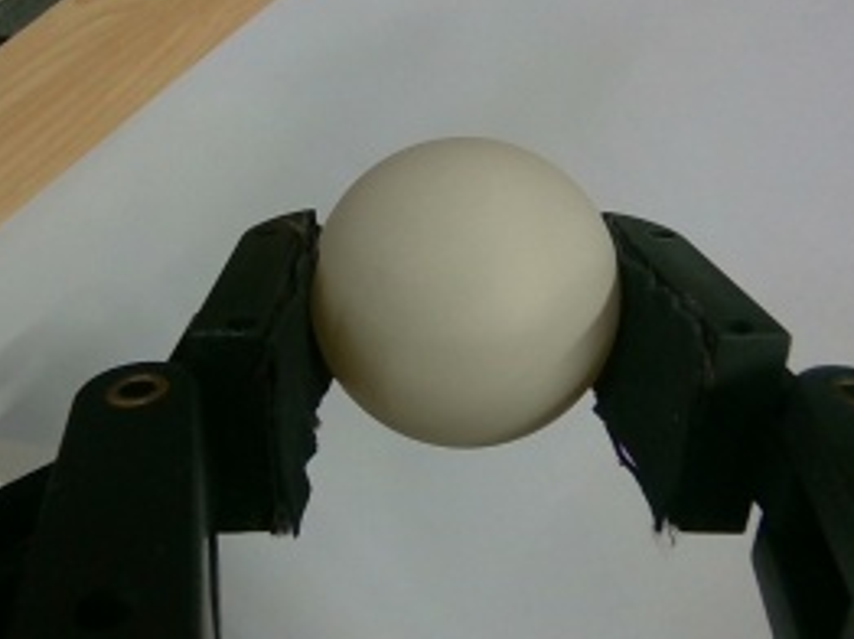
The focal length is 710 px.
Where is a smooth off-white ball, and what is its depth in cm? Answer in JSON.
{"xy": [464, 304], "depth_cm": 8.3}
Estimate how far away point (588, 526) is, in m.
0.293
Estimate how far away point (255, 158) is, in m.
0.342
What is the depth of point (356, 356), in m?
0.088
